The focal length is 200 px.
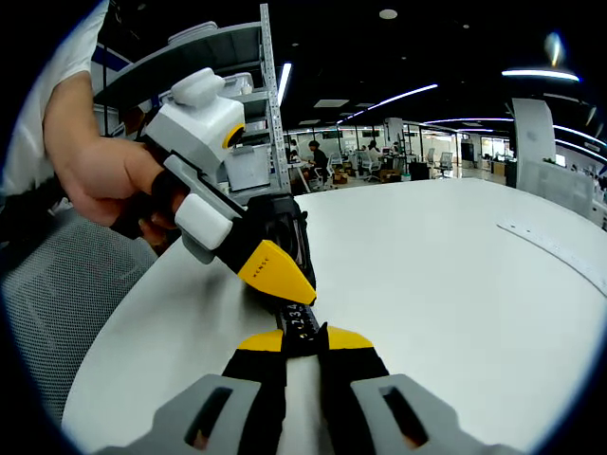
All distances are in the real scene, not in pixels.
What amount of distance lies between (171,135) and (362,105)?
5.950 m

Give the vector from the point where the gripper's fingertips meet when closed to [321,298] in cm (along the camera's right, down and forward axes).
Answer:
(0.8, -0.9, 3.3)

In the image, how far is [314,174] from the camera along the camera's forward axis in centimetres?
420.4

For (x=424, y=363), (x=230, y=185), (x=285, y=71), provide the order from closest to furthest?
(x=424, y=363) < (x=230, y=185) < (x=285, y=71)

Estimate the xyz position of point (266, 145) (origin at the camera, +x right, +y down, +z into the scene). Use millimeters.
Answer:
(-240, -531, 1105)

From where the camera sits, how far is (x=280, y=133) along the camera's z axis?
0.909 metres

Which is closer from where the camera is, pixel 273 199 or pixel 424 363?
pixel 424 363

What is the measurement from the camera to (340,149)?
206.64 inches

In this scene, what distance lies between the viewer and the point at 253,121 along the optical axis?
4.637 ft

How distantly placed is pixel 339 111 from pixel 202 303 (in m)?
6.120

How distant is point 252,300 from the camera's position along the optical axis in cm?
16.6

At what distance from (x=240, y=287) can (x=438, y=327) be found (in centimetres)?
17.6

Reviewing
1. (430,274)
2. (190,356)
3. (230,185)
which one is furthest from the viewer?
(230,185)

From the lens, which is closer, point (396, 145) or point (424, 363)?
point (424, 363)

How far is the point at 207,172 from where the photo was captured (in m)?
0.154

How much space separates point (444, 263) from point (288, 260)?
160 millimetres

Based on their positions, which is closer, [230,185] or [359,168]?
[230,185]

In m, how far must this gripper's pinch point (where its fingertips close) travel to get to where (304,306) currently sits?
0.015

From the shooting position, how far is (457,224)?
0.822ft

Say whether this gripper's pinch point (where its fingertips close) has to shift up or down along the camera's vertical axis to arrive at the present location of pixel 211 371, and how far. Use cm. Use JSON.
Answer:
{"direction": "down", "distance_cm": 2.7}

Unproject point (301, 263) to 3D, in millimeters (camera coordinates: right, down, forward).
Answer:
(-4, 21, 138)

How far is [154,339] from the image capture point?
0.116 meters

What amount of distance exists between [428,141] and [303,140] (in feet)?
12.316

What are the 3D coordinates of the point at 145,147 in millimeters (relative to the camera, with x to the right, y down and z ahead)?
(-126, -68, 107)

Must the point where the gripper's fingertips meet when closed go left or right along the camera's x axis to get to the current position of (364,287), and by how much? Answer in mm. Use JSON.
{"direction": "right", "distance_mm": 45}

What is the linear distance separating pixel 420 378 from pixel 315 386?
59 millimetres

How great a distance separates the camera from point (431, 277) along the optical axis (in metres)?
0.156
